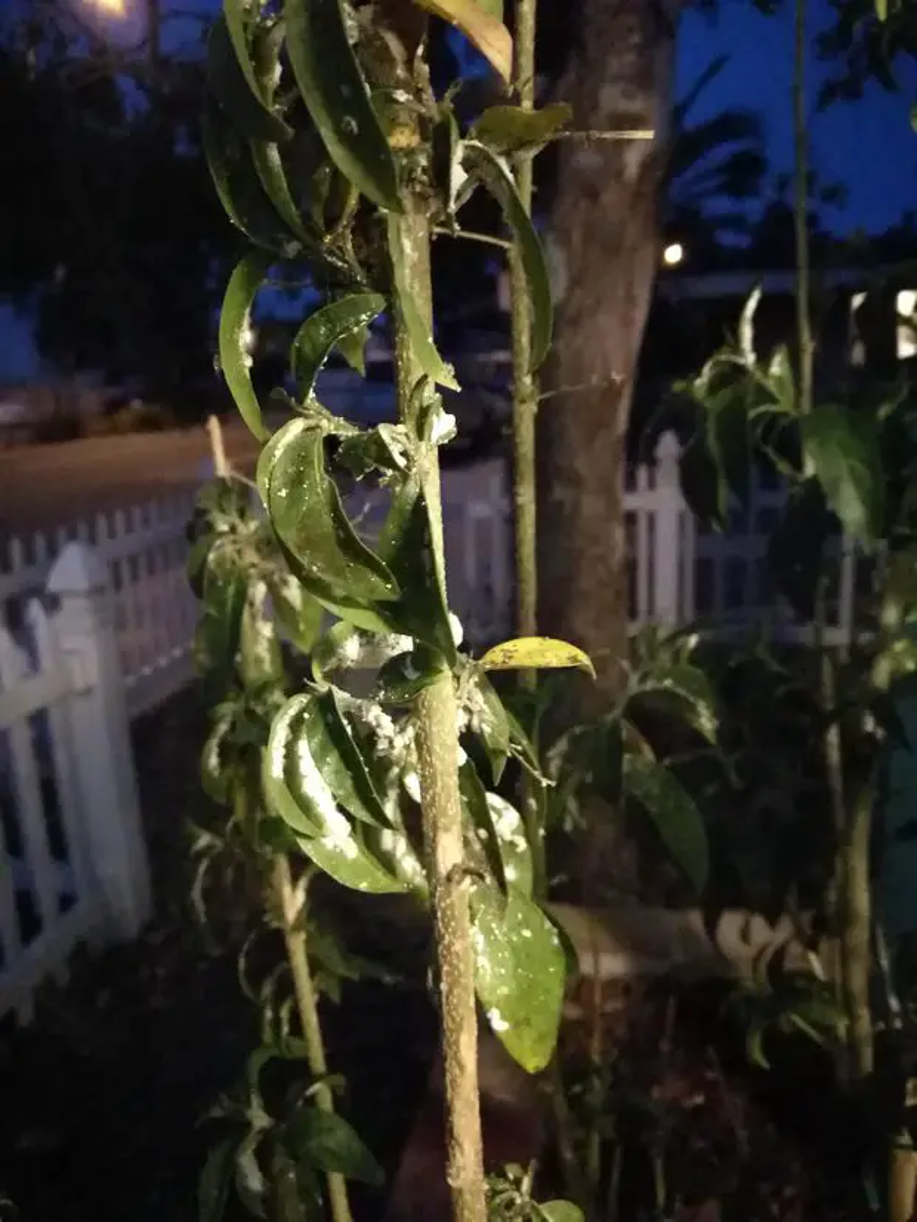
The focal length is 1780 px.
Between the two, the fence post seen at x=101, y=738 and the green leaf seen at x=525, y=241, which is the larger?
Larger one: the fence post.
Any idea how wide the fence post seen at x=101, y=738 is?
Close to 0.4ft.
Work out how far the plant stem seen at x=442, y=784 is from the fence post seen at x=101, y=738.
~8.2ft
From the camera, how far is the fence post seen at x=101, y=738?
It's roughly 12.2ft from the lens.
